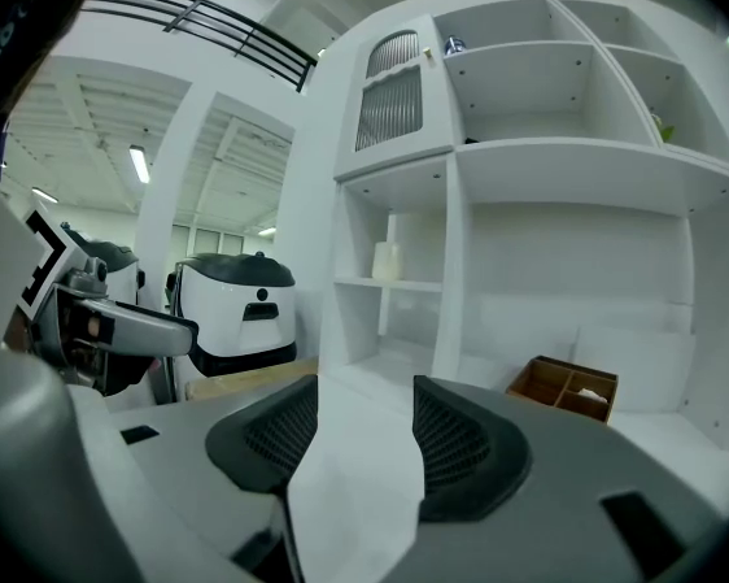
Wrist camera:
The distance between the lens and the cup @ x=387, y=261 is 45 cm.
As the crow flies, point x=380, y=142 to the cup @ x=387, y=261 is 28 cm.
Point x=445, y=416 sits 9 cm from the camera.
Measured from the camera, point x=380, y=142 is 37 cm away.
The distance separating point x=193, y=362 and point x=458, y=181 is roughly 99 cm.
